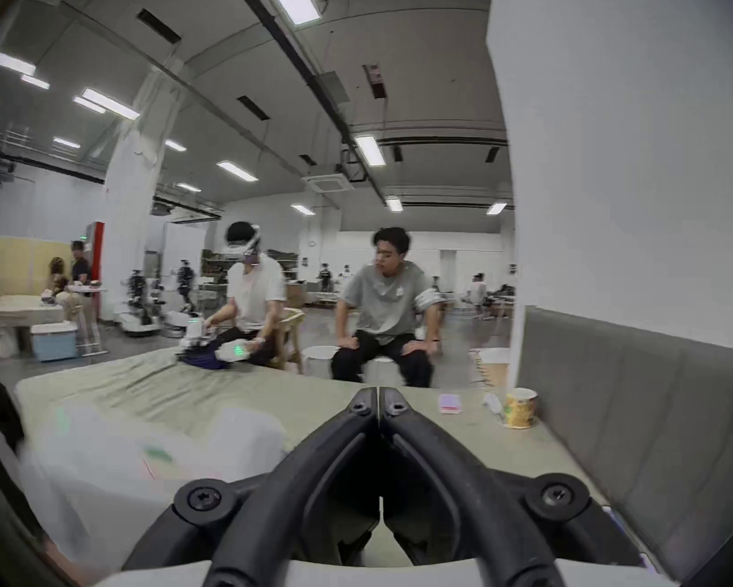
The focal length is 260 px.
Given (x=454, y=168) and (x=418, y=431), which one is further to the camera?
(x=454, y=168)

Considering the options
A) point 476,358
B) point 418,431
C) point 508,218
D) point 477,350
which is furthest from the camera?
point 508,218

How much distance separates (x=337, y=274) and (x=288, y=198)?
3.584 metres

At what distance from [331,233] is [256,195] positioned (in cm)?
379.1

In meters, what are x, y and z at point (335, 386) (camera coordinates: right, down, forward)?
(-0.136, 0.405, 1.064)

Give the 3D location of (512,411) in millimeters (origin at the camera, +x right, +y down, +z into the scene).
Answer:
(463, 388, 681)

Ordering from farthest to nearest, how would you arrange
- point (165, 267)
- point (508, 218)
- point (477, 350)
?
point (508, 218) → point (165, 267) → point (477, 350)

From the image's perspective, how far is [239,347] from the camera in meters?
1.112

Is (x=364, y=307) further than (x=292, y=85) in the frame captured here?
No

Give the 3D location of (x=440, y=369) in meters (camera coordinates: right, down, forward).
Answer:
(0.842, 0.892, 2.812)

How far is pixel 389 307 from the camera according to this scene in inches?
62.27

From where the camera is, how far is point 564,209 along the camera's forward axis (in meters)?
0.758

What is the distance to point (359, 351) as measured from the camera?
1451 mm

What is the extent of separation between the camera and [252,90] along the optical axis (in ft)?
14.256

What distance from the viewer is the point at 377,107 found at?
198.23 inches

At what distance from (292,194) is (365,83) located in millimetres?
5516

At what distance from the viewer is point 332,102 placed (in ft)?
10.681

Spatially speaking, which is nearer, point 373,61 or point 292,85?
point 373,61

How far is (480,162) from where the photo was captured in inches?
275.10

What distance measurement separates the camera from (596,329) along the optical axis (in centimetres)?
46.6

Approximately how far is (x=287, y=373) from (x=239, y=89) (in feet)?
21.305

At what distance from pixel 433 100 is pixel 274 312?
19.011ft

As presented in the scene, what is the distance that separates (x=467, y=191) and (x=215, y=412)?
9.147m
